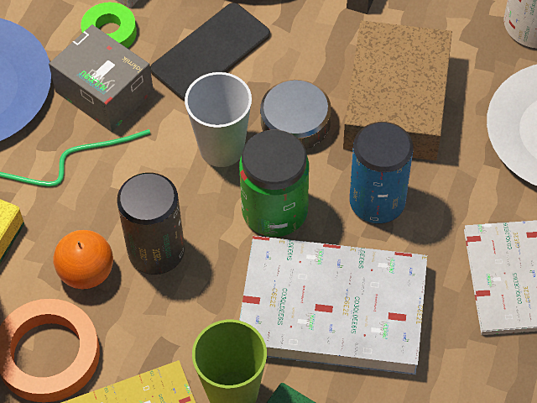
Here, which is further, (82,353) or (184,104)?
(184,104)

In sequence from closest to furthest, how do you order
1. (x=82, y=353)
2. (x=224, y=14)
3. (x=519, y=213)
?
(x=82, y=353)
(x=519, y=213)
(x=224, y=14)

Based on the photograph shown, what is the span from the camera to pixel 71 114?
1705 millimetres

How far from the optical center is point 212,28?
1760 mm

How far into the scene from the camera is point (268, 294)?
5.073 feet

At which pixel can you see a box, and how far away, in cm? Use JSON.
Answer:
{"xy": [399, 83], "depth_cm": 165.6}

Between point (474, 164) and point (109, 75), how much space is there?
448mm

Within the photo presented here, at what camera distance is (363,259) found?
156.7 cm

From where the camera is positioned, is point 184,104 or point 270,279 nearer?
point 270,279

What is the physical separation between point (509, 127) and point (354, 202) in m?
0.223

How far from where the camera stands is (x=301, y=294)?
60.86 inches

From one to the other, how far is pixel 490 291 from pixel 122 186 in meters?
0.427

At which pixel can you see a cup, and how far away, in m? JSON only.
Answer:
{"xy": [230, 361], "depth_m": 1.507}

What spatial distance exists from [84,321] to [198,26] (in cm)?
44.2

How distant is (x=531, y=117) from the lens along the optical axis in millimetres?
1690

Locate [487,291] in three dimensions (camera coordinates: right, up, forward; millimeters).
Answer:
(245, -101, 1563)

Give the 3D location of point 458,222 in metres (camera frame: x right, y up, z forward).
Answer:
(0.221, -0.025, 1.621)

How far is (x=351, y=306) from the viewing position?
60.52 inches

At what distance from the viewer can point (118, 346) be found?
1.546m
